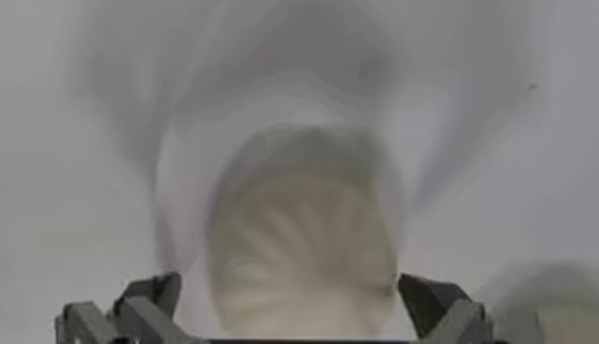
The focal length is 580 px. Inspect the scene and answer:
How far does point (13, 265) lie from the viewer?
24.8cm

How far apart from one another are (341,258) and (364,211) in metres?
0.023

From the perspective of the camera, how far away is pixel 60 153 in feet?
0.797

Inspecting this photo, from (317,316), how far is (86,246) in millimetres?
105

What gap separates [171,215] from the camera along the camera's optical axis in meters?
0.246

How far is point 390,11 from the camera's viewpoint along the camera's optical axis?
9.71 inches

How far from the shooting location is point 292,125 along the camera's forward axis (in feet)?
0.819

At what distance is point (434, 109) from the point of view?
0.845 ft

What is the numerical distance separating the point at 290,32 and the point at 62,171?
115 millimetres

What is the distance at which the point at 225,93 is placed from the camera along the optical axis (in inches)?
9.52

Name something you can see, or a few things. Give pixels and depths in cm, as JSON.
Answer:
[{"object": "bun", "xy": [303, 255], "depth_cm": 24.5}]

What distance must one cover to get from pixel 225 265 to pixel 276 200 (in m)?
0.035

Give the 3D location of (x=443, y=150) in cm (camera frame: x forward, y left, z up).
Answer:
(26.1, -6.4, 1.0)

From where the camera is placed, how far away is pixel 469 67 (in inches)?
10.08

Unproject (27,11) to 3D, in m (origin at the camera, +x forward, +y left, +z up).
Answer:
(0.233, 0.115, 0.068)
